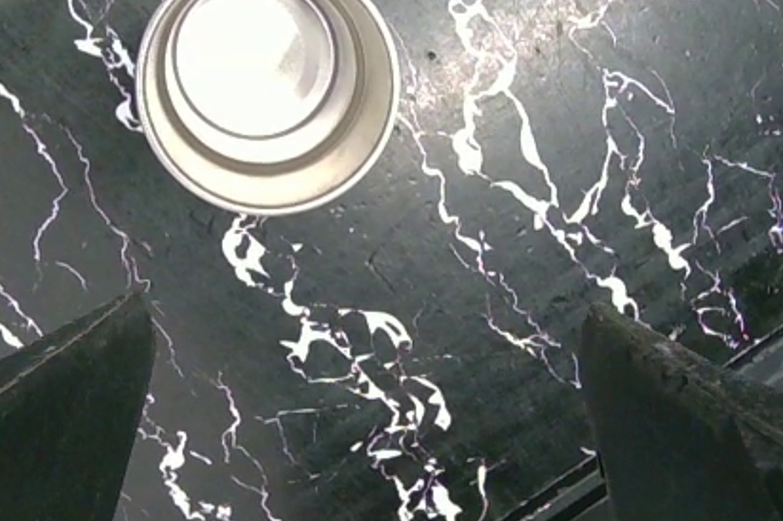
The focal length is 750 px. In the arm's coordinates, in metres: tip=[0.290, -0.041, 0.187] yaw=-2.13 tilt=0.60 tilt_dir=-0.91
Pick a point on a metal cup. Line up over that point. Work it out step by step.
Metal cup: at (267, 80)
Going straight down, the gripper lands at: (298, 193)
Gap right in the picture ≈ -0.002 m
Gap up in the picture ≈ 0.028 m
Picture right, in the arm's axes = (cos(yaw), sin(yaw)) = (cos(-2.13), sin(-2.13)) = (-0.531, -0.848)
Picture up, in the arm's axes = (-sin(yaw), cos(yaw)) = (0.848, -0.531)
Move = gap right × picture right + gap up × picture up = -0.002 × (-0.531, -0.848) + 0.028 × (0.848, -0.531) = (0.025, -0.013) m
Goal = tip + move = (0.290, -0.041) + (0.025, -0.013) = (0.315, -0.054) m
Distance to move = √(0.025² + (-0.013)²) = 0.028 m
Lined up already (within 0.02 m)? 0.028 ≥ 0.02, so no
